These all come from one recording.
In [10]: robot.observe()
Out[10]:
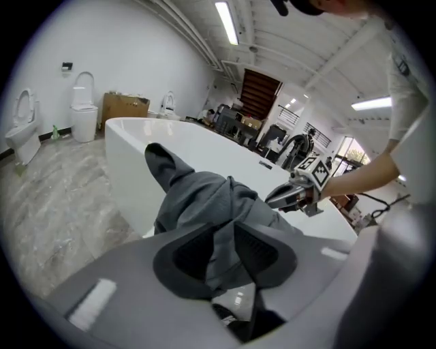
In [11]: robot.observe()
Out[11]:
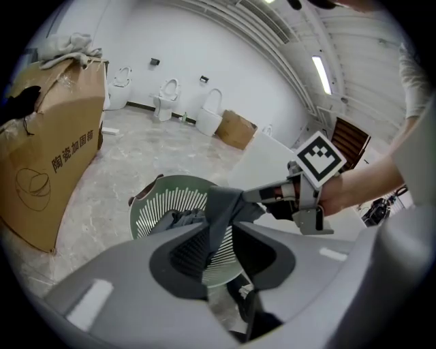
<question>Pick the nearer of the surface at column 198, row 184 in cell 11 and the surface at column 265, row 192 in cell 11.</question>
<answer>surface at column 265, row 192 in cell 11</answer>
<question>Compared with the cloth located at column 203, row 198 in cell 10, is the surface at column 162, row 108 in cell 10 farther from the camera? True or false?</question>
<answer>True</answer>
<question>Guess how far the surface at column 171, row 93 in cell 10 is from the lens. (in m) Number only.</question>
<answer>2.19</answer>
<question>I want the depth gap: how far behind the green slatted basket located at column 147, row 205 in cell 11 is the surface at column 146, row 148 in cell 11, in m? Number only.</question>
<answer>0.53</answer>
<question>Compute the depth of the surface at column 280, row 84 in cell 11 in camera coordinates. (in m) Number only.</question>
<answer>2.14</answer>
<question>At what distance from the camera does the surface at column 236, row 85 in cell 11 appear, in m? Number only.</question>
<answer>1.96</answer>
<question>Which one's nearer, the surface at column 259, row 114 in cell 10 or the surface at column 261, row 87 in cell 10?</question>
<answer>surface at column 261, row 87 in cell 10</answer>
